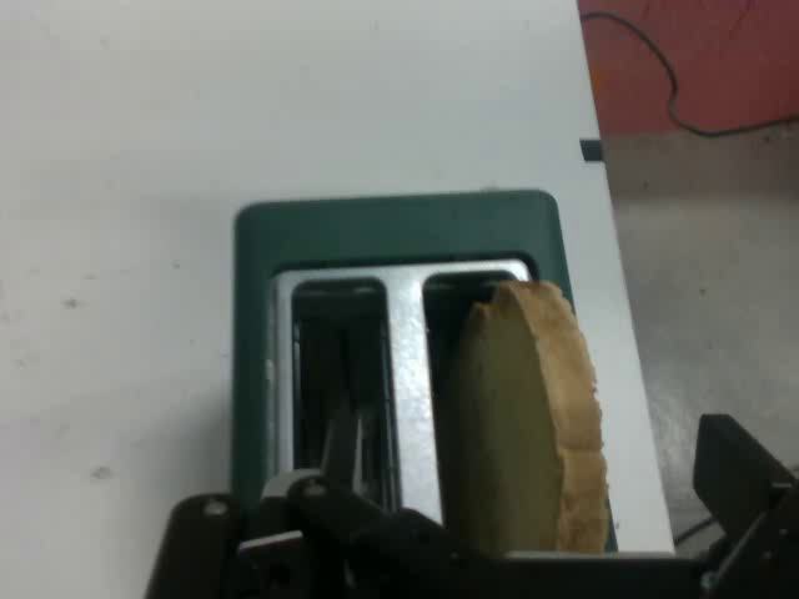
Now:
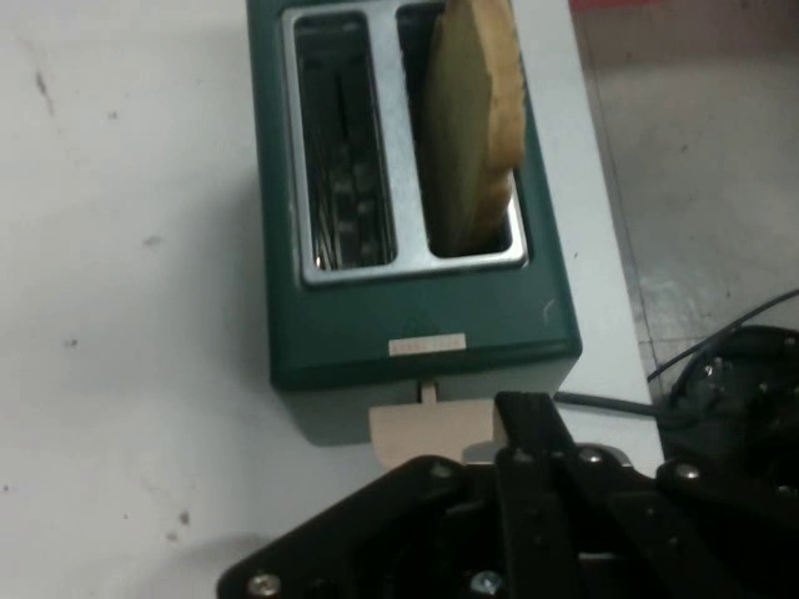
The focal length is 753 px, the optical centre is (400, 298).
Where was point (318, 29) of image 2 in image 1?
[323, 291]
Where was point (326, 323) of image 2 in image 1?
out of view
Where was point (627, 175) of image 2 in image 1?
[641, 315]
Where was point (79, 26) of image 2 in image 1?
[43, 190]
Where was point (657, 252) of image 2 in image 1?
[673, 403]
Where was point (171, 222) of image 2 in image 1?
[127, 448]
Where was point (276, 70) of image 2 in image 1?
[264, 353]
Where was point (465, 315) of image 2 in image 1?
out of view
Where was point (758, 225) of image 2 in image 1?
[781, 379]
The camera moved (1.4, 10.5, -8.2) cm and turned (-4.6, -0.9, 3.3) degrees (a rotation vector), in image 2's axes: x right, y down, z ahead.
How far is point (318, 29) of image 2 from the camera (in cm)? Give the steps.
In image 1: (323, 291)
Lens distortion: small
Without the rotation = (323, 291) rotated by (4.6, 0.9, -3.3) degrees = (333, 235)
Disparity in y = 235 − 29 = 206 px
Pixels from centre = 235 − 298 = -63 px
Depth = (focal length × move down − pixels from centre × move ahead) / disparity = (753 × 10.5 − (-63) × (-8.2)) / 206 = (7906.5 − 516.6) / 206 = 7389.9 / 206 = 35.9 cm
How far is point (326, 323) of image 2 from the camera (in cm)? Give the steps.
In image 1: out of view, so can't triangulate
Estimated depth ≈ 30.2 cm
